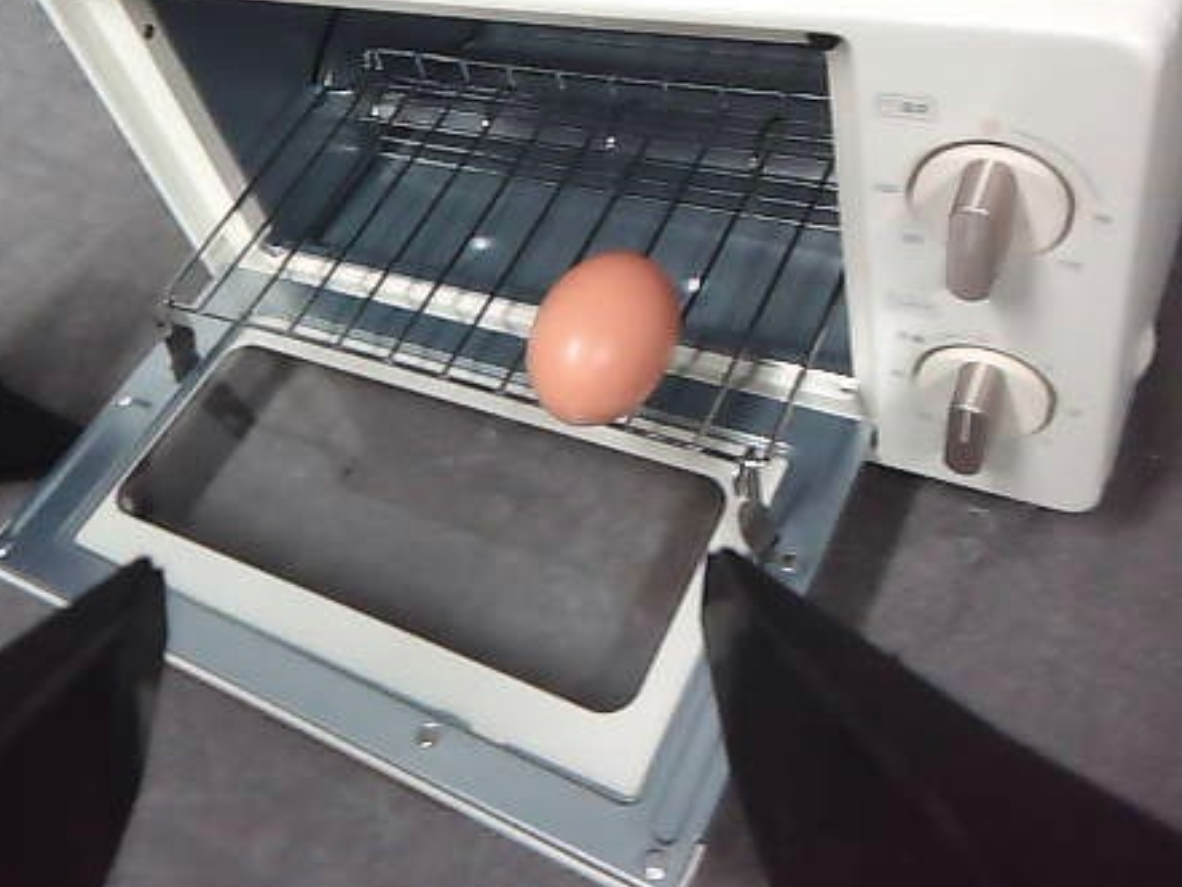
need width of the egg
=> 4.2 cm.
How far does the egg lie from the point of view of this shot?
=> 36.5 cm.
